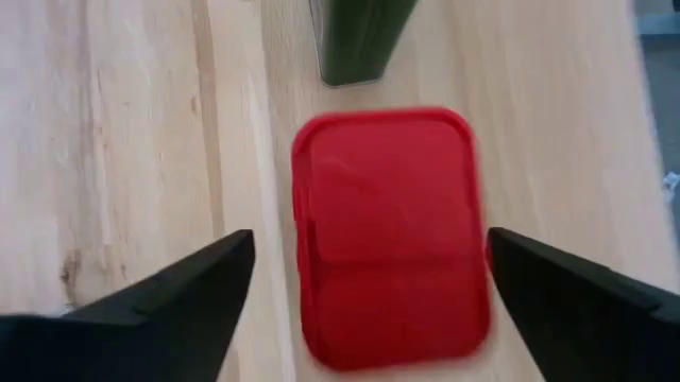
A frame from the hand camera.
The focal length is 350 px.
Prompt: Robot, how far are your fingertips from the red box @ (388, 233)?
1. 1.1 in 2. 0.6 in 3. 0.3 in 4. 0.2 in
Response: 1. 1.1 in

